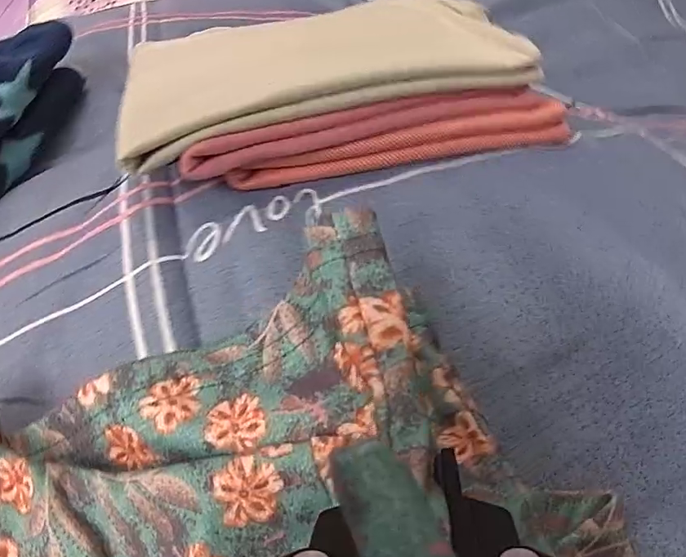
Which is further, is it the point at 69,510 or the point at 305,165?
the point at 305,165

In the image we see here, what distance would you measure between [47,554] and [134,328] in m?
0.10

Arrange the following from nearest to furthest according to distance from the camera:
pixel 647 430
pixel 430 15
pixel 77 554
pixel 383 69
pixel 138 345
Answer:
pixel 77 554, pixel 647 430, pixel 138 345, pixel 383 69, pixel 430 15

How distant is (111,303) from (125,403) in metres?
0.06

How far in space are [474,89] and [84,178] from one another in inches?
8.89

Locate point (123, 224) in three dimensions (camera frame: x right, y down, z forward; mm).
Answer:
(-109, -29, 232)

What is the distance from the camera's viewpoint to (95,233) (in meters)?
0.23

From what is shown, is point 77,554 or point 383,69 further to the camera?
point 383,69

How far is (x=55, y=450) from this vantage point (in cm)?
14.7

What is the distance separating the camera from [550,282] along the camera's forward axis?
0.688 feet

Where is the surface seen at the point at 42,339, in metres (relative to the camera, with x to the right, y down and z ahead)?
(-0.143, 0.023, 0.205)

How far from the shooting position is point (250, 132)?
226 mm

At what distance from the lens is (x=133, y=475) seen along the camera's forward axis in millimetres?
141

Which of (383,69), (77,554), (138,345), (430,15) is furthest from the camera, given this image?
(430,15)

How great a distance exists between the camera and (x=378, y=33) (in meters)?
0.26

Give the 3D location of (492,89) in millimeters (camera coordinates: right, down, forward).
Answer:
(79, -108, 258)

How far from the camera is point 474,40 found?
25.9cm

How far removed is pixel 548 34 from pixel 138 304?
486mm

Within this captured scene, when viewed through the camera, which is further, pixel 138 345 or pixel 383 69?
pixel 383 69

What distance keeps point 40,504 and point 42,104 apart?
1.041ft

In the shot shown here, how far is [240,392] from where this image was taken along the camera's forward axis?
0.516 ft

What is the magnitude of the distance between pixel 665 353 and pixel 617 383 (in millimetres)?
30

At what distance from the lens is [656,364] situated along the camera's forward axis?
0.592 feet
